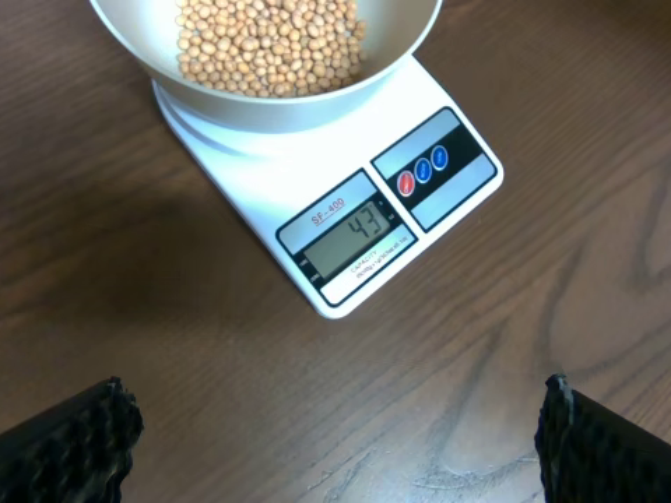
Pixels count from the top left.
If the gripper were to line up with the white bowl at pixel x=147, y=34, would it shift left or right?
Left
Along the tool's pointing axis, how far past the tip is the scale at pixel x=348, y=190 in centimeters? No need to be exact.
19 cm
Does the TCP fall short of the white bowl after 26 cm along its heading? Reply YES or NO.
NO
